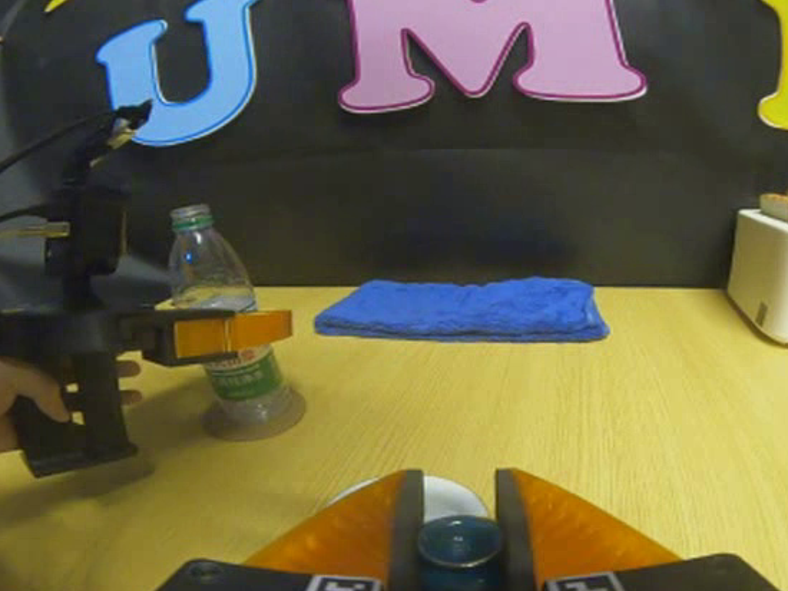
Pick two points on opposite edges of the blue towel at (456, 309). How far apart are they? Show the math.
Actual size: about 36.2 cm
Endpoints: (324, 309), (596, 309)
Size in the image = 596 - 324 = 272 px
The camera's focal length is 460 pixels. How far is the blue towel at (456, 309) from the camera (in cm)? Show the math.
Distance = focal length * actual size / size in the image = 460 * 36.2 / 272 = 61.2 cm
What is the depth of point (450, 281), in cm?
69.6
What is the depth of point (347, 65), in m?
0.526
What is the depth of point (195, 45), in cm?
51.2
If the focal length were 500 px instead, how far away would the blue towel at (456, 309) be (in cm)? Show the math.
Distance = focal length * actual size / size in the image = 500 * 36.2 / 272 = 66.5 cm
